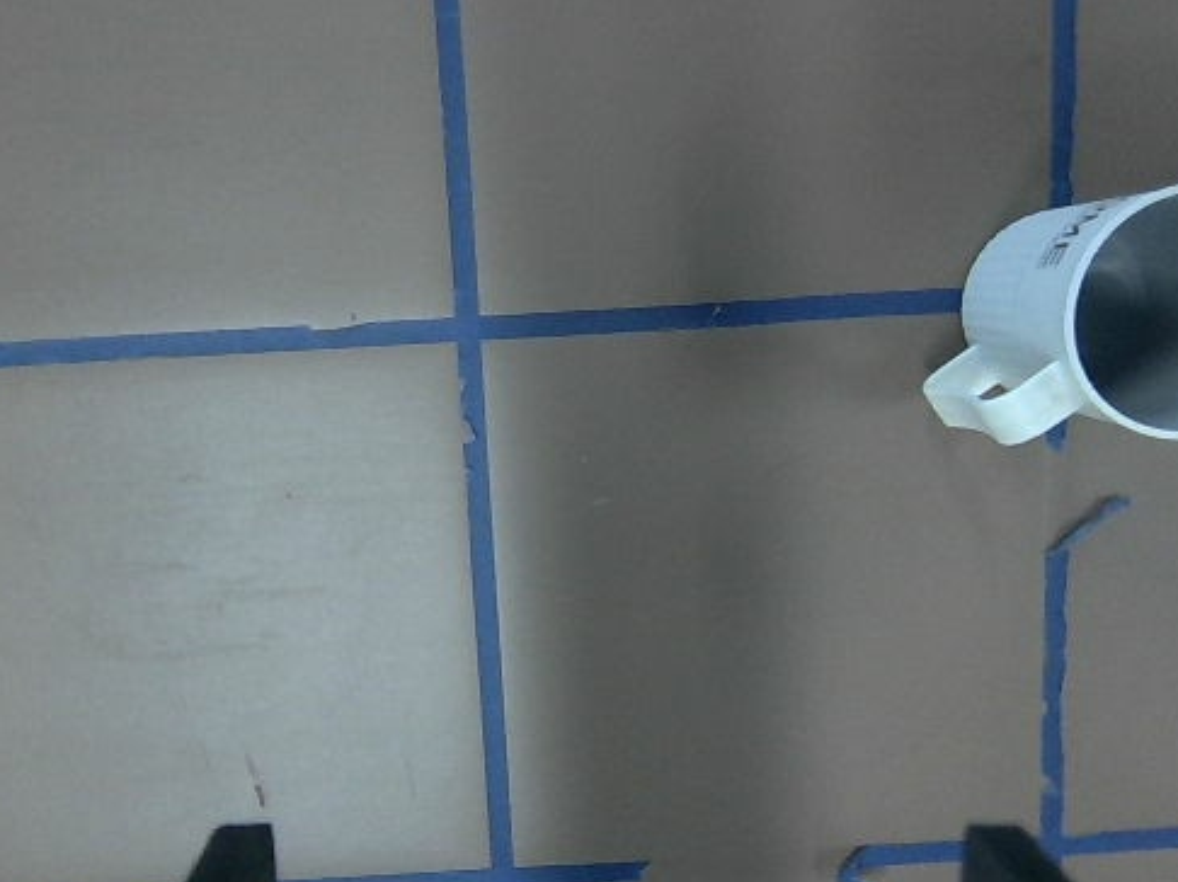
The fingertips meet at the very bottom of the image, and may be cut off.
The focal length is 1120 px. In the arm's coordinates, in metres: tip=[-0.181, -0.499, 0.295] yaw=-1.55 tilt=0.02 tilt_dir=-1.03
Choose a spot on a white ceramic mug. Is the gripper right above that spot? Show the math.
White ceramic mug: pixel (1133, 311)
Spot straight below the gripper: (547, 510)
Offset right in the picture ≈ 0.236 m
Offset up in the picture ≈ 0.078 m
Picture right, in the arm's axes = (cos(yaw), sin(yaw)) = (cos(-1.55), sin(-1.55)) = (0.021, -1.000)
Picture up, in the arm's axes = (-sin(yaw), cos(yaw)) = (1.000, 0.021)
Move = offset right × picture right + offset up × picture up = 0.236 × (0.021, -1.000) + 0.078 × (1.000, 0.021) = (0.083, -0.234) m
Goal = tip + move = (-0.181, -0.499) + (0.083, -0.234) = (-0.098, -0.733) m
Distance to move = √(0.083² + (-0.234)²) = 0.248 m
Lined up (within 0.02 m)? 0.248 ≥ 0.02, so no
